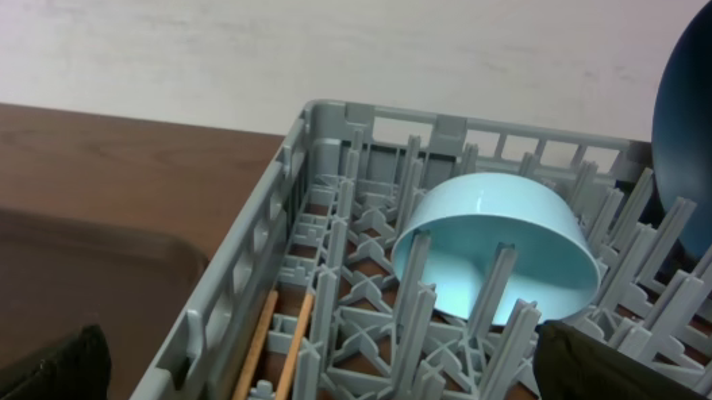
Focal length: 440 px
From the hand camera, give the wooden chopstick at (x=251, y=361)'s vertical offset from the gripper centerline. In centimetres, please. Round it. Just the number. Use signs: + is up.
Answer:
-13
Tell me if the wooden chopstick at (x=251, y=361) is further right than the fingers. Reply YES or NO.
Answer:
NO
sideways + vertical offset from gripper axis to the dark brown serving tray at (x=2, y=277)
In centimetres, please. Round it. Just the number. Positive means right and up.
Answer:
[-24, -13]
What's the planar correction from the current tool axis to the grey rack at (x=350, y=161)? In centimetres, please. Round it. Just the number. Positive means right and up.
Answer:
[4, -8]
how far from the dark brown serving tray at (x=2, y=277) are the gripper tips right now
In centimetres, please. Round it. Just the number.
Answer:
34
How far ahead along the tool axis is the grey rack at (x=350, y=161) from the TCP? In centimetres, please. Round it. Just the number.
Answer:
35
